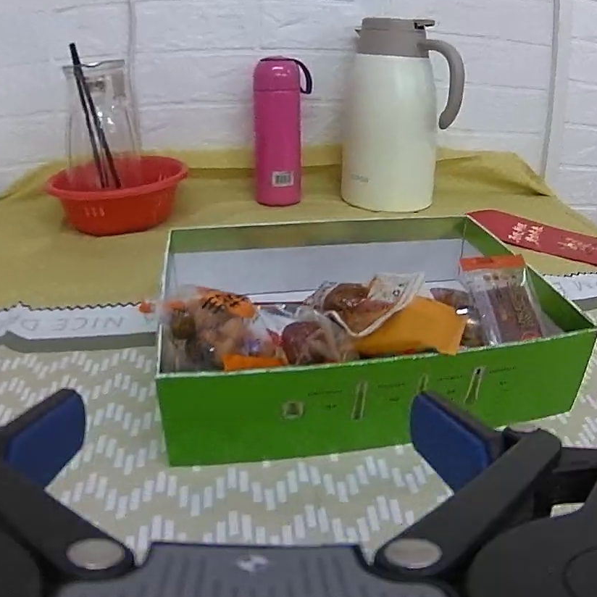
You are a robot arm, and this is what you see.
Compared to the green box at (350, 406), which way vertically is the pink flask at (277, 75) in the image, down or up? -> Up
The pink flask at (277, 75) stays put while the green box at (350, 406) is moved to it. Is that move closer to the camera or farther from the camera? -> Farther
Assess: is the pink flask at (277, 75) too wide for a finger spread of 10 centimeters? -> No
